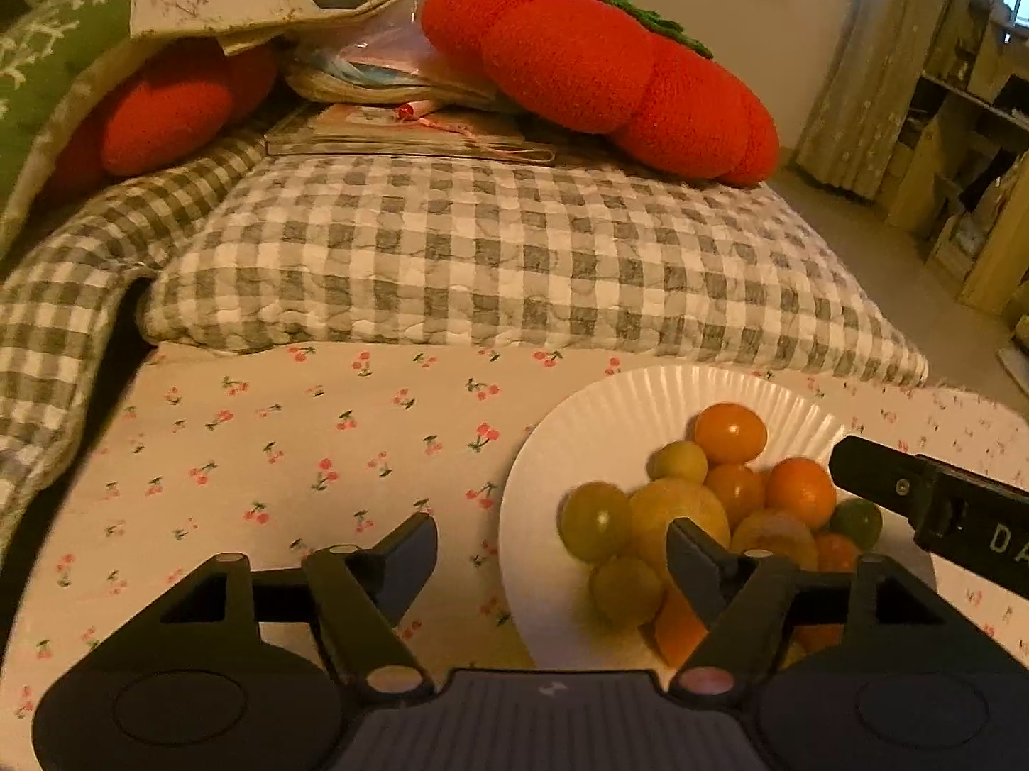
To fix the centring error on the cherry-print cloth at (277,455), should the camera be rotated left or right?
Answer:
Left
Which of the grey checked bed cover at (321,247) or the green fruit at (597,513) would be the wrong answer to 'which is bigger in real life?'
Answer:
The green fruit
